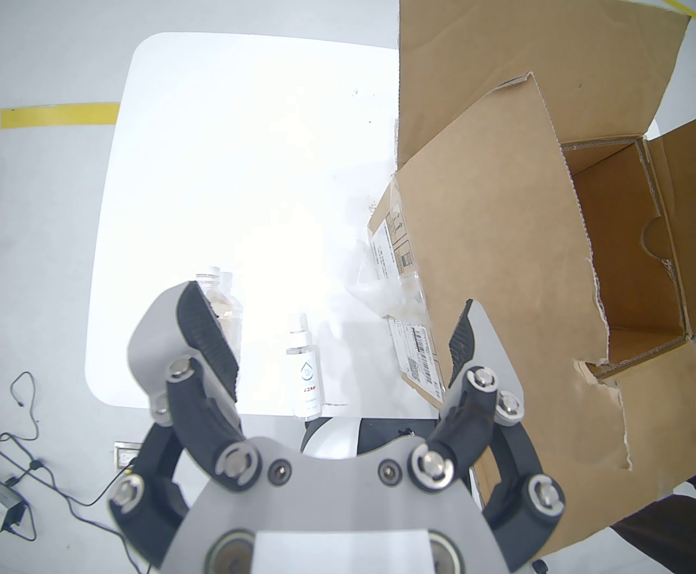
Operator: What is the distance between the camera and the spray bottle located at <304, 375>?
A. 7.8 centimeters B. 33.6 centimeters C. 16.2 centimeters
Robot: B
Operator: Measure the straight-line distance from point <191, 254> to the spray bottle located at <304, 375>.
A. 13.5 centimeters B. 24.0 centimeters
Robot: B
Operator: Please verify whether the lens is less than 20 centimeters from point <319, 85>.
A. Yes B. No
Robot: B
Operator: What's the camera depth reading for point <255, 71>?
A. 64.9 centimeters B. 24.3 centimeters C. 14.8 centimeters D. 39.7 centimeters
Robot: D
